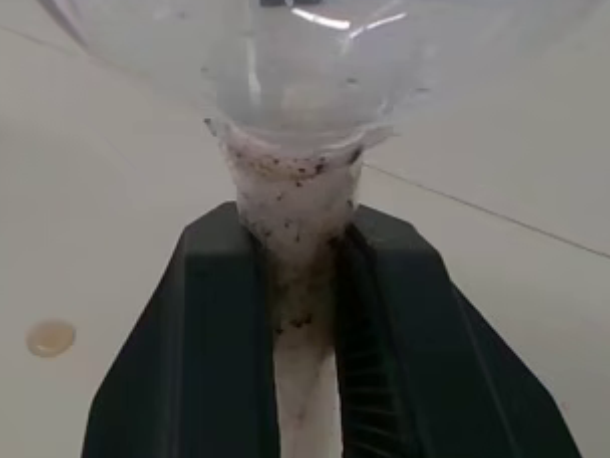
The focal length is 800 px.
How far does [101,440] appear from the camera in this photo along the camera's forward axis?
0.207 feet

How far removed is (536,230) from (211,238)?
0.151 meters

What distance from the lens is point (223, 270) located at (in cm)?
7.4

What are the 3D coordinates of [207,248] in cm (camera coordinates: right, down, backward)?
(-1.0, 0.2, -7.8)

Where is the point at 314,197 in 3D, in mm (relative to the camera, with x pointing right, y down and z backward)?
(1, -3, -81)

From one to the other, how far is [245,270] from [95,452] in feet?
0.071

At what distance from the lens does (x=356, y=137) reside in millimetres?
81

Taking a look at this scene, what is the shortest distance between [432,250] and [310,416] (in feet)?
0.092

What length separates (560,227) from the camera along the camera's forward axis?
0.703 ft

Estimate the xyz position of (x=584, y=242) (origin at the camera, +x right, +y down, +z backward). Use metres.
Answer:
(0.071, 0.003, -0.210)

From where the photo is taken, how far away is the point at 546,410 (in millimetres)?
70

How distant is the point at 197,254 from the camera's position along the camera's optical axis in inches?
3.00

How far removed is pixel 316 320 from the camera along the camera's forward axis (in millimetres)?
89

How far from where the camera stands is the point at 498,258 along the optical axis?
203 mm

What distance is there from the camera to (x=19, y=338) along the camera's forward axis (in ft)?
0.557
